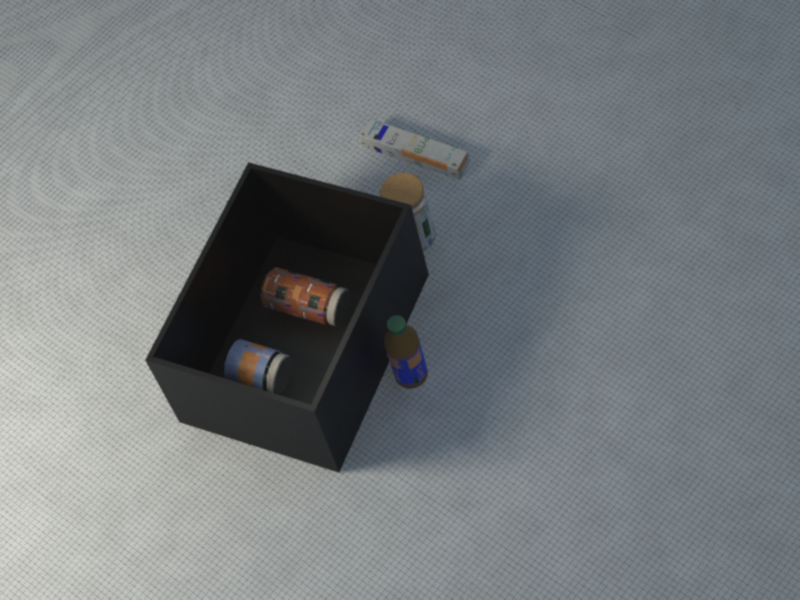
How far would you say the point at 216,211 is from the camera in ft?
10.887

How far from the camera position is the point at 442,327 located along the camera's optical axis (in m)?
3.123

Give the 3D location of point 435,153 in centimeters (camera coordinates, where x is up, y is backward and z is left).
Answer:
(26.2, -326.9, -6.3)

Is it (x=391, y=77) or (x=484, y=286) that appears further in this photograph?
(x=391, y=77)

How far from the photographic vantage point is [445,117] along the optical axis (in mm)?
3350

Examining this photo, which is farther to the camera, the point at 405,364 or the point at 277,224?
the point at 277,224

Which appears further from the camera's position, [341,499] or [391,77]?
[391,77]

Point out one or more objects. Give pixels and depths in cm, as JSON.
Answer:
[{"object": "box", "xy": [415, 149], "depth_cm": 328.0}, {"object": "jar", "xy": [305, 297], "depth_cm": 311.1}]

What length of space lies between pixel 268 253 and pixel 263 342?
0.180m

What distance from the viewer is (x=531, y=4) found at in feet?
11.338

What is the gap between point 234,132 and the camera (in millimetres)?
3405

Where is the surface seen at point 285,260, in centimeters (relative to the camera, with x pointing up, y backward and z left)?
(7.0, -323.8, 20.3)

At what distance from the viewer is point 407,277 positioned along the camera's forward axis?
3076mm

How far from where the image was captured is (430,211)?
3.153 metres

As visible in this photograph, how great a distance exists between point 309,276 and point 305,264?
27 millimetres

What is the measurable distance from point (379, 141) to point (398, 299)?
1.225 feet

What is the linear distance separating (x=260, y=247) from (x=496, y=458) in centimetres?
57.9

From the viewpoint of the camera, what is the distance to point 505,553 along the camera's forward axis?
2894mm
